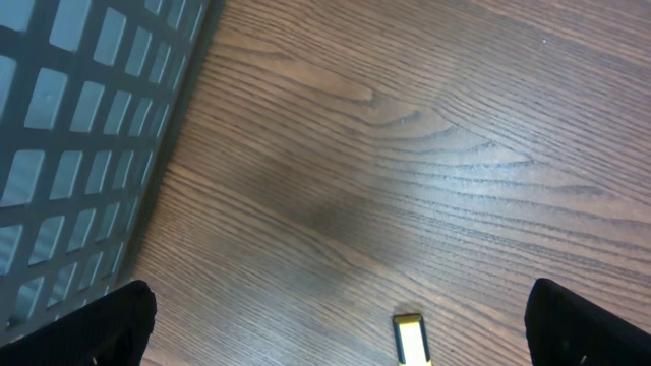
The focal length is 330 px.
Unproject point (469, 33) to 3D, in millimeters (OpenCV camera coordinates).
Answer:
(109, -116, 251)

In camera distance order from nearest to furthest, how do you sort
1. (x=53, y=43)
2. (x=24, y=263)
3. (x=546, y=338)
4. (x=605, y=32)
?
1. (x=546, y=338)
2. (x=53, y=43)
3. (x=24, y=263)
4. (x=605, y=32)

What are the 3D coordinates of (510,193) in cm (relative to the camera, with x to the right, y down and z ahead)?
(14.1, 0.7, 25.4)

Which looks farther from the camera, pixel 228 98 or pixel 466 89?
pixel 228 98

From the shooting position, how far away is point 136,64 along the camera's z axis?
7.30 inches

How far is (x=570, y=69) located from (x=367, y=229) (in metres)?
0.194

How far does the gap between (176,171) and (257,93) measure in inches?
3.88

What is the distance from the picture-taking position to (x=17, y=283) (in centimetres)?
16.1

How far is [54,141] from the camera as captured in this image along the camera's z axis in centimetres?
15.1

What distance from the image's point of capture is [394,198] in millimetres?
265

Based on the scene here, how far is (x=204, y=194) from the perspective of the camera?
284 millimetres

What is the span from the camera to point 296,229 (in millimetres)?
276

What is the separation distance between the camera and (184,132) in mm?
283

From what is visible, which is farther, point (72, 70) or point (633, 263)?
point (633, 263)

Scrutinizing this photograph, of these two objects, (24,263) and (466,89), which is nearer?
(24,263)

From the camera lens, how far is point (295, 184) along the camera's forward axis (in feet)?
0.898

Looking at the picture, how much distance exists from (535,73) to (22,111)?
307 mm

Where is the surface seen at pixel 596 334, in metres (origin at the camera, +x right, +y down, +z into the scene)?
(0.056, 0.031, 0.068)

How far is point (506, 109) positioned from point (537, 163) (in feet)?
0.156

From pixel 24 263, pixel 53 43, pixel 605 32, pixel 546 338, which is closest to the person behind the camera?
pixel 546 338

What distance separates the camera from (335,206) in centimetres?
27.1

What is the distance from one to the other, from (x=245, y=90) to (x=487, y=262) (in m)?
0.239

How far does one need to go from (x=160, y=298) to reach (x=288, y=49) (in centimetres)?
24.4
